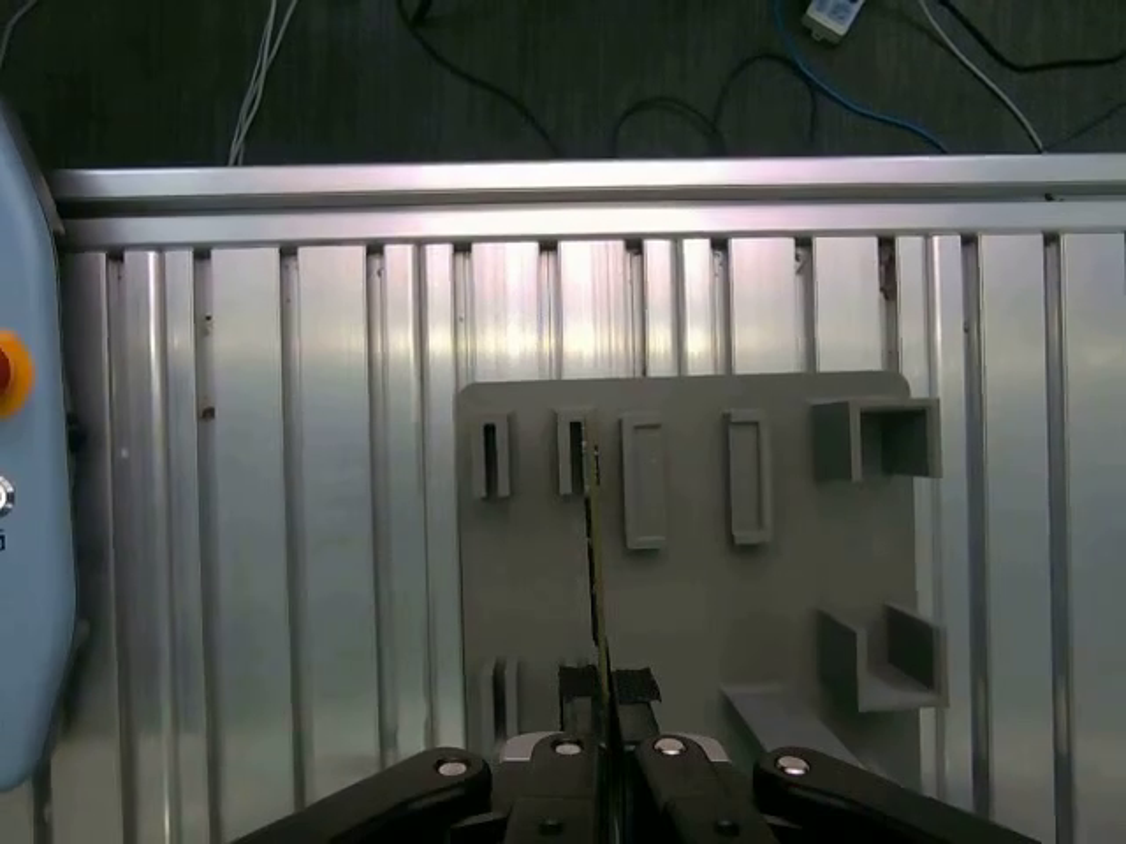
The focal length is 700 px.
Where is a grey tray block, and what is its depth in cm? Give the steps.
Pixel: (885, 447)
Edge pixels: (813, 441), (937, 435)
Size in pixels = √((937 - 813)² + (441 - 435)²) = 124 px
Actual size ≈ 5.0 cm
Distance = focal length · actual size / size in pixels = 700 · 5.0 / 124 = 28.2 cm
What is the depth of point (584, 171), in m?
0.319
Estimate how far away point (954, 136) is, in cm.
117.6
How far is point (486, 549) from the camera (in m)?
0.313
